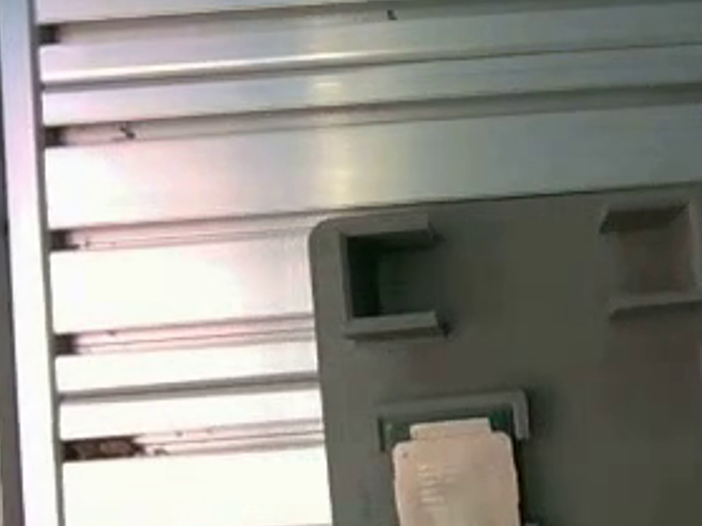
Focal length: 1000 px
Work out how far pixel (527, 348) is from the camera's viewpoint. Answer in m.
0.363

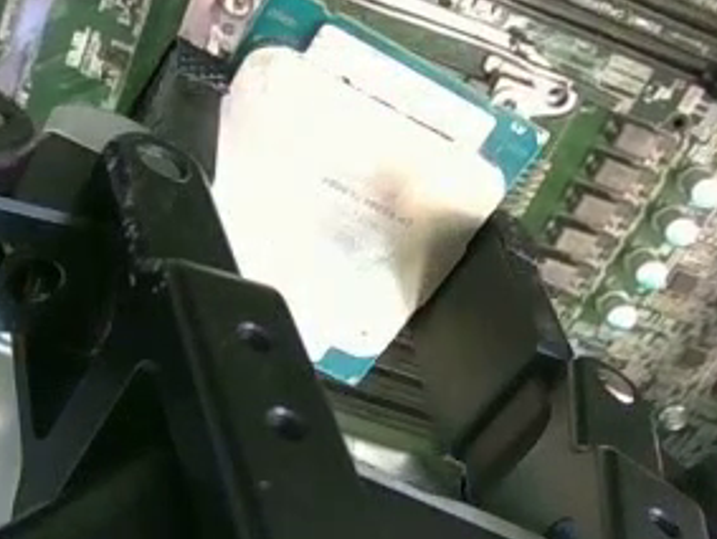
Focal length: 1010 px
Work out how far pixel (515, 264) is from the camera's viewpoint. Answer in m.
0.147

